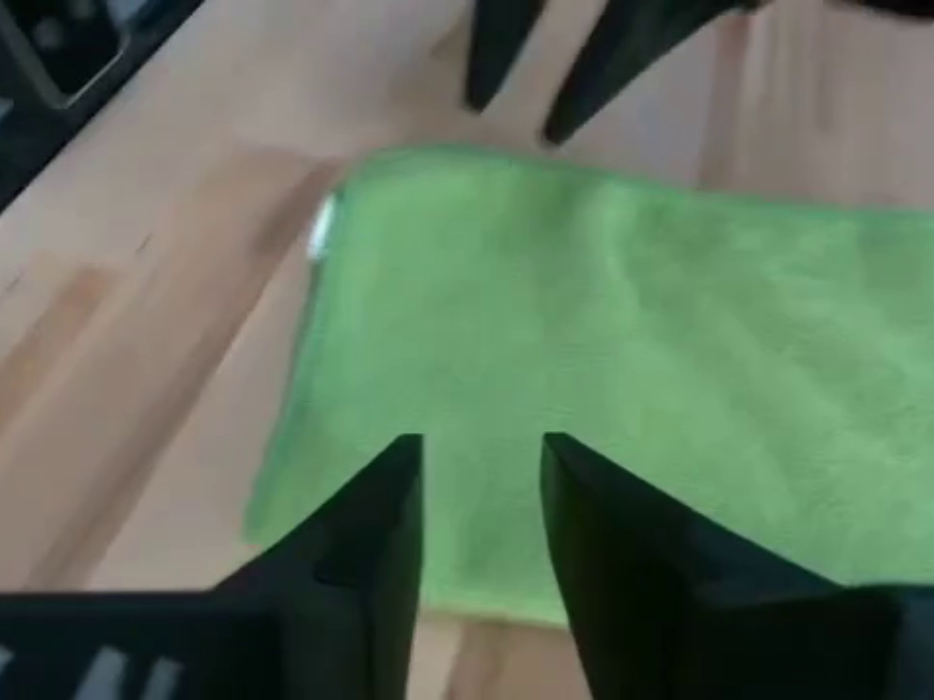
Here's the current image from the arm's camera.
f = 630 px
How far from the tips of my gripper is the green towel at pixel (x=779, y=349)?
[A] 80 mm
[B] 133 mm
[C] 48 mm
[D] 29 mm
B
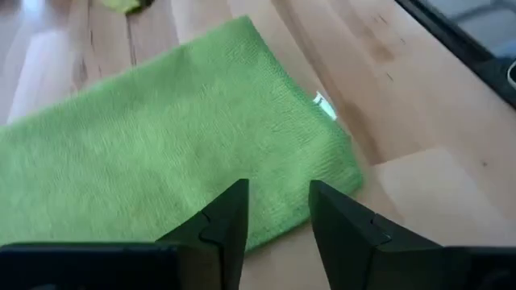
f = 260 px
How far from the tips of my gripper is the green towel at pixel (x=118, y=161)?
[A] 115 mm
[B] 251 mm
A
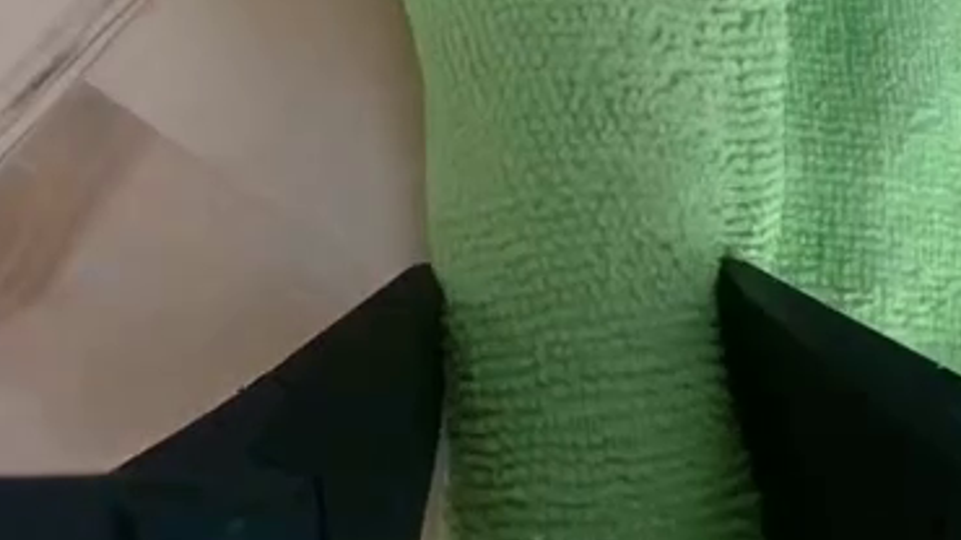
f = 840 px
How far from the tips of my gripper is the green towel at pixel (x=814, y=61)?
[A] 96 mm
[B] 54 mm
B
